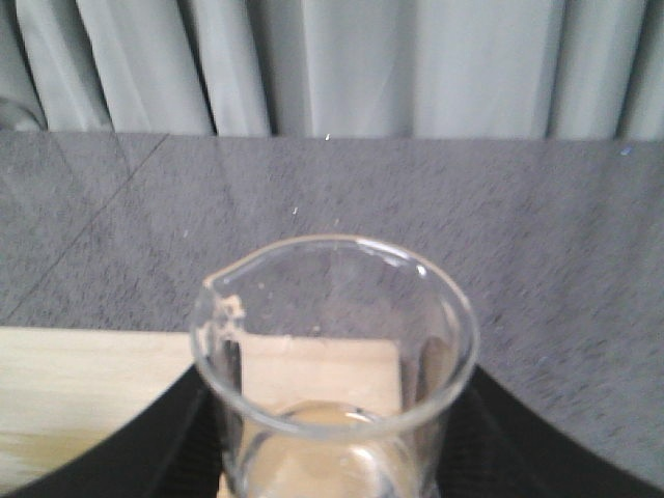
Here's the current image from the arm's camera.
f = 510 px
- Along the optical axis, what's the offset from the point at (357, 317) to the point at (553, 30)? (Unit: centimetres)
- Approx. 34.9cm.
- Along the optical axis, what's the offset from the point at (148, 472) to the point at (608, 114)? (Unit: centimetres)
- Approx. 45.2cm.
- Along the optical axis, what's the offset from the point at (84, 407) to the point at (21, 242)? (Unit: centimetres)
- Approx. 15.3cm.
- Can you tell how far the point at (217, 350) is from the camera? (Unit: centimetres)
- Approx. 10.4cm.
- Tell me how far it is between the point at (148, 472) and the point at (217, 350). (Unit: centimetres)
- Approx. 3.8cm.
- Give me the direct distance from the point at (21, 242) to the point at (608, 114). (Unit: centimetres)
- Approx. 56.1cm.
